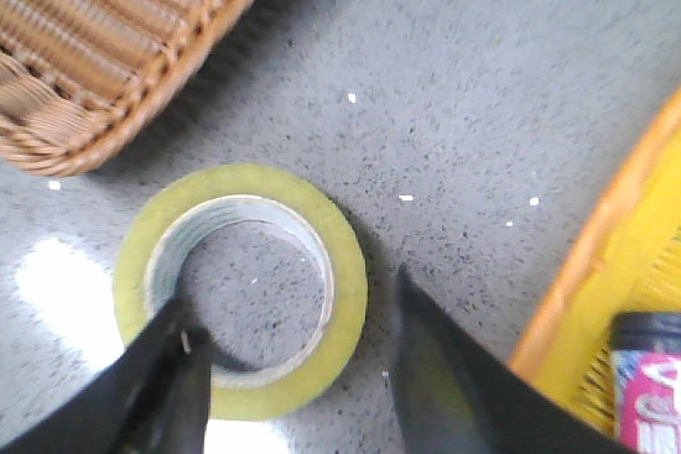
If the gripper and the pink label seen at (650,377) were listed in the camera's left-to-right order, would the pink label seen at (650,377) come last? Yes
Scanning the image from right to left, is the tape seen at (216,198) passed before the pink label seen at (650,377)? No
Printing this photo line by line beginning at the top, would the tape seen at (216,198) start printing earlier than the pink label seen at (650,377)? Yes
